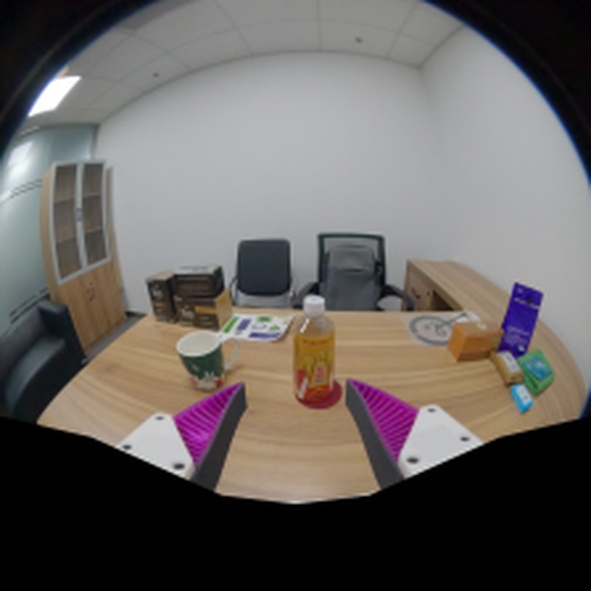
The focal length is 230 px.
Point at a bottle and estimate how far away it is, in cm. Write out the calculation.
Position in the image: (315, 383)
Edge pixels: (294, 352), (333, 352)
Size in the image = 333 - 294 = 39 px
Physical size ~ 6.1 cm
Depth = focal length * physical size / size in the image = 230 * 6.1 / 39 = 36.0 cm
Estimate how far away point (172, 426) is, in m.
0.078
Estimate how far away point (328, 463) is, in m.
0.260
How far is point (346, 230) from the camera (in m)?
1.617
